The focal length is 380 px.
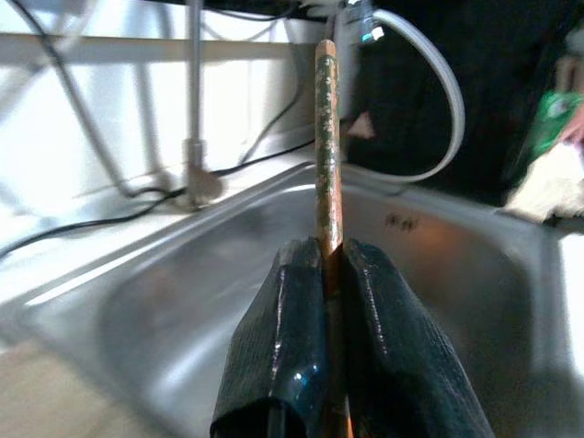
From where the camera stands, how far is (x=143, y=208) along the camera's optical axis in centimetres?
46.8

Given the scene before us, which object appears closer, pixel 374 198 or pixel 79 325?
pixel 79 325

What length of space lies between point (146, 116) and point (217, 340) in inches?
11.94

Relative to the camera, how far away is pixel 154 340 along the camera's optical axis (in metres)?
0.415

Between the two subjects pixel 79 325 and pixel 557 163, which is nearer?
pixel 79 325

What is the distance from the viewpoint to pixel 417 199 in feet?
1.974

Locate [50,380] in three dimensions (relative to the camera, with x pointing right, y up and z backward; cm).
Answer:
(-16.2, -10.8, -25.0)

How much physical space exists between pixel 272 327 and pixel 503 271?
50.0cm

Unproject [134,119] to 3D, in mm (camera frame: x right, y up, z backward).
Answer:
(-185, 117, -442)

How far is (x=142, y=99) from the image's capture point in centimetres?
44.2

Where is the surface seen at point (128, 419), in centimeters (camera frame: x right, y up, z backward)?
(-10.4, -12.7, -23.6)

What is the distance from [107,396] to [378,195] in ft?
1.530

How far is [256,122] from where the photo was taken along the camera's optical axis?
646 mm

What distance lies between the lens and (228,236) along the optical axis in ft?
1.631

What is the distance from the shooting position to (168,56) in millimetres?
452

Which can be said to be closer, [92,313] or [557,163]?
[92,313]

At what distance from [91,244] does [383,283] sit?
403mm

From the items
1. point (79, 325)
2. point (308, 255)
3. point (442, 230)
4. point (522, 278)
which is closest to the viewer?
point (308, 255)

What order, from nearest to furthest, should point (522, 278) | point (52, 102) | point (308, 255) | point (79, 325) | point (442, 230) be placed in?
point (308, 255), point (79, 325), point (52, 102), point (522, 278), point (442, 230)

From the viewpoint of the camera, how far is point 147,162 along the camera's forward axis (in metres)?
0.480

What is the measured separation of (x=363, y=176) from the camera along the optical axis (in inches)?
25.65

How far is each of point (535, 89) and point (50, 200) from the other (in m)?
0.617

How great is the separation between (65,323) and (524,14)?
2.031 feet
